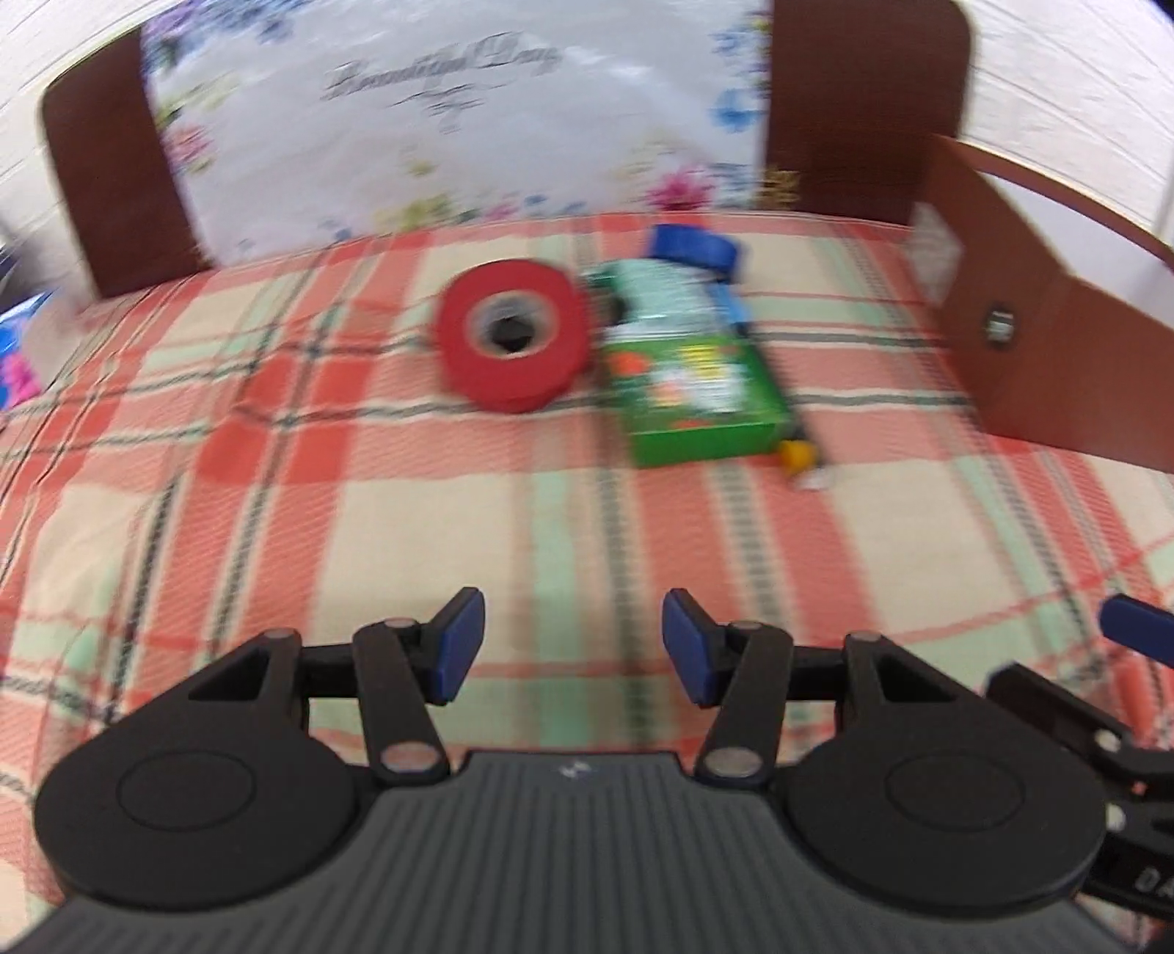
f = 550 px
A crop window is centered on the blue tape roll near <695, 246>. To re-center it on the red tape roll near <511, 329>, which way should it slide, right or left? left
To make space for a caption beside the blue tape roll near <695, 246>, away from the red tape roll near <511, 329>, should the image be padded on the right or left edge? right
